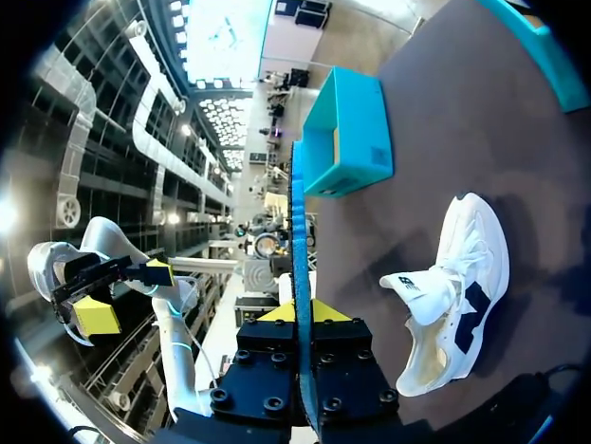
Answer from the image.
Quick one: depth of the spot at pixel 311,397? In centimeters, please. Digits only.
7.2
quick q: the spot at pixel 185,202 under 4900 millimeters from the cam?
no
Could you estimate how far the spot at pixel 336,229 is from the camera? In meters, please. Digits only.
0.754
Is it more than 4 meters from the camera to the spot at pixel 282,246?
no
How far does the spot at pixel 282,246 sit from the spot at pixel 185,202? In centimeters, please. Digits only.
468.3
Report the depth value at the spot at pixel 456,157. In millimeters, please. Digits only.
235
